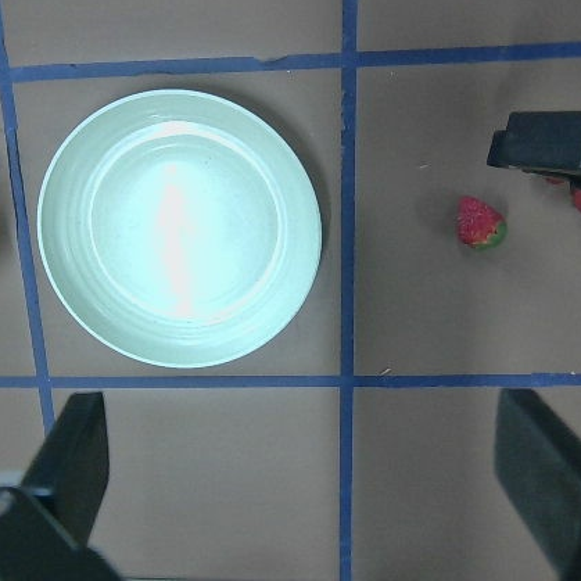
Q1. Planning a pinch grasp: is the strawberry seen at <481, 223> narrower than the 1.7 inches finger gap?
A1. Yes.

Q2. Planning a pinch grasp: is the plate seen at <179, 228> narrower than the 3 inches finger gap?
A2. No.

